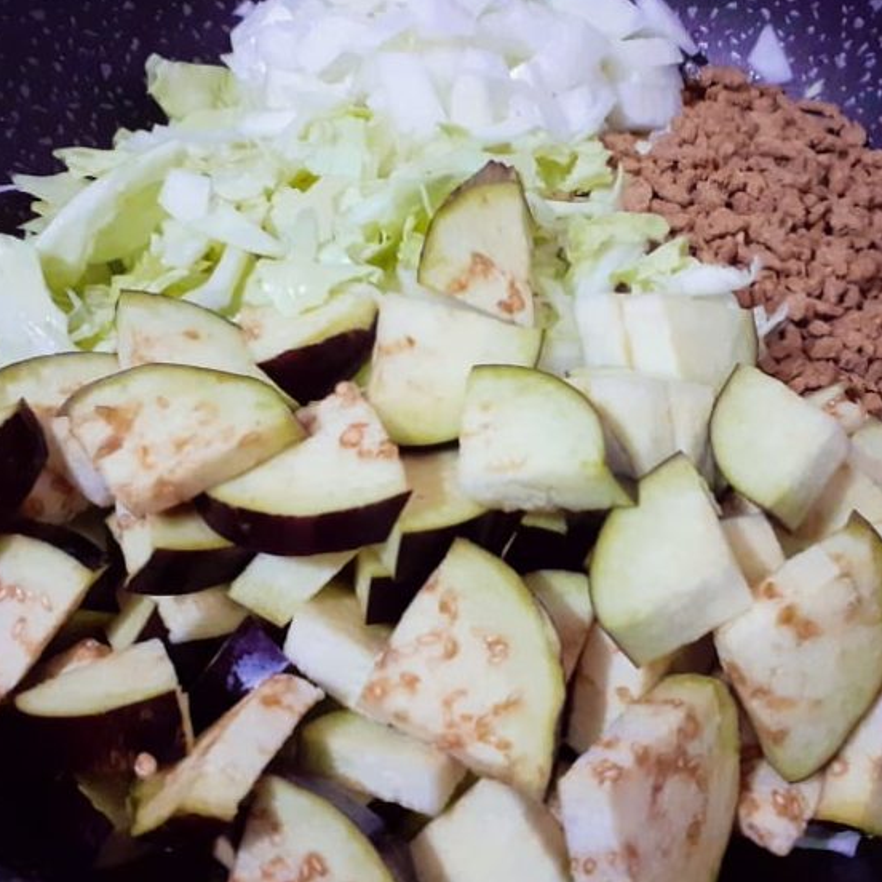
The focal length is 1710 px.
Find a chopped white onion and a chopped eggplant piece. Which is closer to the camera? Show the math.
Chopped white onion: at (456, 45), depth ≈ 36.2 cm
Chopped eggplant piece: at (651, 822), depth ≈ 25.3 cm
Comparison: 25.3 < 36.2
Closer to the camera: chopped eggplant piece
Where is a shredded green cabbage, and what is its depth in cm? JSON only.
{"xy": [293, 189], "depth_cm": 34.7}
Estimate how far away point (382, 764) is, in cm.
26.8
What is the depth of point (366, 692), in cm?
26.5
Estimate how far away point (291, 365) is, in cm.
29.9
